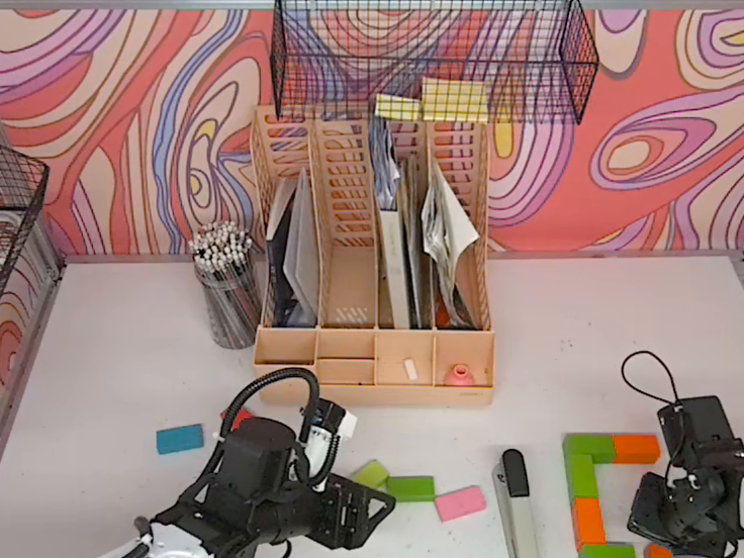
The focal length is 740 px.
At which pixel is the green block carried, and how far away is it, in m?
(585, 474), 0.965 m
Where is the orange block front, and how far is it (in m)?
(589, 529), 0.907 m
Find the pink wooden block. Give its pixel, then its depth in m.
(454, 504), 0.942 m
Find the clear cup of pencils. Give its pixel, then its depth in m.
(226, 258), 0.975 m
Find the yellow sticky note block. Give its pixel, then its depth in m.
(435, 103), 0.846 m
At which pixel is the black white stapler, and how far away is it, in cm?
(521, 519), 90.3 cm
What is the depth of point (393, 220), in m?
0.87
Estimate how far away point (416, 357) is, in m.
1.05
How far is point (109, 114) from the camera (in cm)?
106.0
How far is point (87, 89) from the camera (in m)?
1.03
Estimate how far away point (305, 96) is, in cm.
106.0
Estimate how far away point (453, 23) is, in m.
0.98
